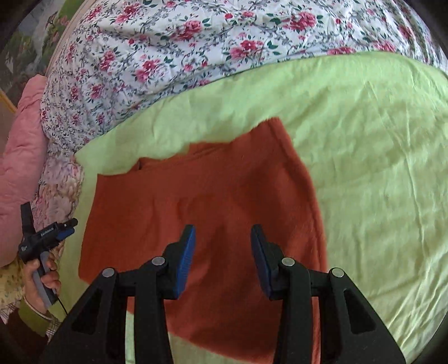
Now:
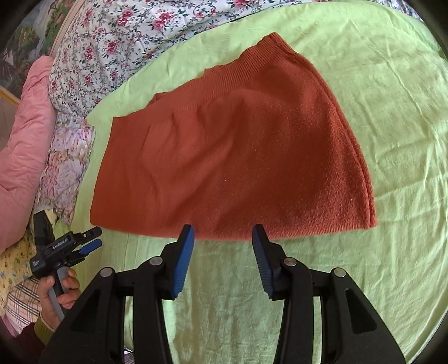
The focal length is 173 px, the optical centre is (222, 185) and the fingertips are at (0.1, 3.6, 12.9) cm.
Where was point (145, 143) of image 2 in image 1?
[128, 219]
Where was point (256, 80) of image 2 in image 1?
[243, 189]
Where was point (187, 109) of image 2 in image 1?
[168, 199]
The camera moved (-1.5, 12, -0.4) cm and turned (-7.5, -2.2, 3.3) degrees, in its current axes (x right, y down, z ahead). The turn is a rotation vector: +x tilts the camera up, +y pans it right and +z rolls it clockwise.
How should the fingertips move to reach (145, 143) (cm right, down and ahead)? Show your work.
In image 1: (128, 219)
Lens distortion: too large to triangulate
Depth by eye ≈ 28.5 cm
Right of the camera ≈ -13.9 cm
Down from the camera ≈ -7.7 cm
From the fingertips = (right, down, depth) - fingertips = (-13.9, -7.7, 28.5) - (0.1, 3.6, 12.9) = (-14.0, -11.3, 15.6) cm
Is that point where the fingertips would close? no
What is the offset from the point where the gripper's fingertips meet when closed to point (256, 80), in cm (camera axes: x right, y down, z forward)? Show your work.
In image 1: (243, 189)
Lens distortion: too large to triangulate
Depth by eye ≈ 20.1 cm
Right of the camera ≈ 4.6 cm
Down from the camera ≈ -14.3 cm
From the fingertips = (right, down, depth) - fingertips = (4.6, -14.3, 20.1) - (0.1, 3.6, 12.9) = (4.5, -17.9, 7.2) cm
Is that point where the fingertips would close? no
